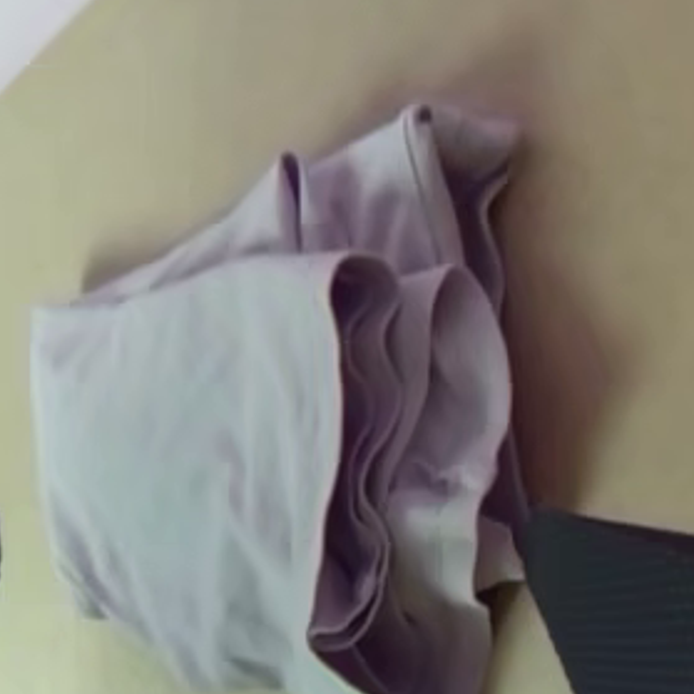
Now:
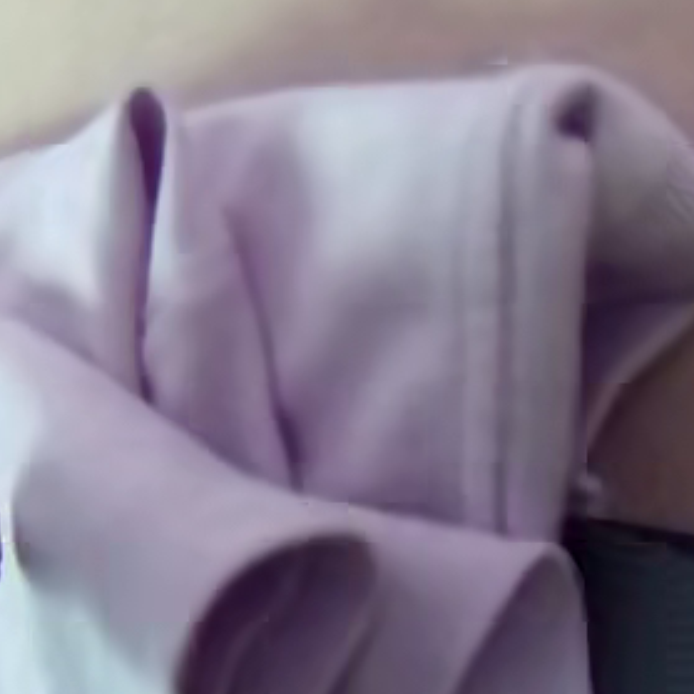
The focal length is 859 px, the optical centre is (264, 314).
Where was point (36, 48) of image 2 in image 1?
[214, 168]
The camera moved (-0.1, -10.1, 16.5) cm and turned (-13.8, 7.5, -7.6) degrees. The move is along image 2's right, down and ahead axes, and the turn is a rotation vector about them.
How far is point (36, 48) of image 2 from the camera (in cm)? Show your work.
Match in image 1: (214, 168)
Lens distortion: too large to triangulate
Depth by eye ≈ 20.3 cm
